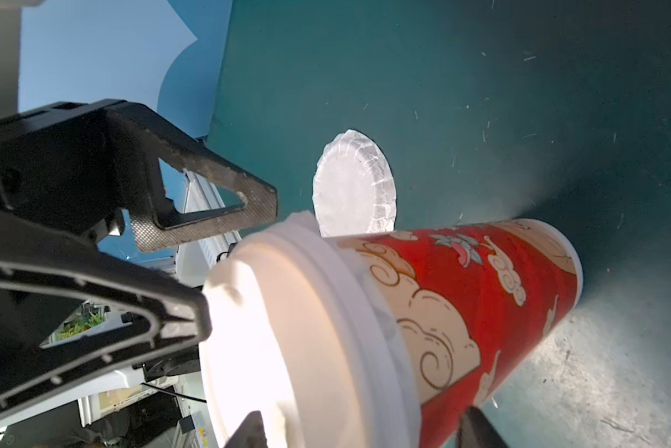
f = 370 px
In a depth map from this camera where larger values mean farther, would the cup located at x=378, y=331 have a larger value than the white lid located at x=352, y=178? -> no
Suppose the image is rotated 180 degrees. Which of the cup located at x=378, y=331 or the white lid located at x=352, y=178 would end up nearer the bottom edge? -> the white lid
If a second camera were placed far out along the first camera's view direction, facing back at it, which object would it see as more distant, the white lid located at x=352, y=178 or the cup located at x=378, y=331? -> the cup
